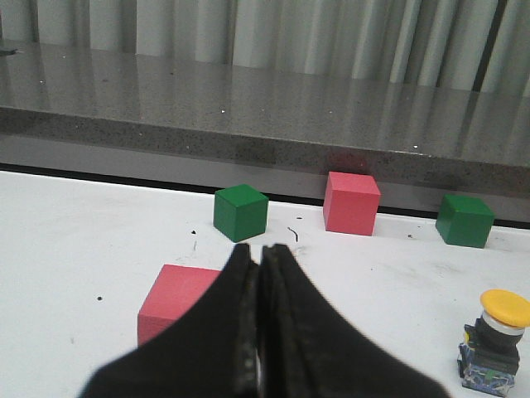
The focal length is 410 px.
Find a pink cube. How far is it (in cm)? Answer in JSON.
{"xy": [352, 194], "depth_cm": 50.1}
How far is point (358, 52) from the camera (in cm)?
108.2
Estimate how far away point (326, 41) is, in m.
1.09
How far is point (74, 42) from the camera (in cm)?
117.5
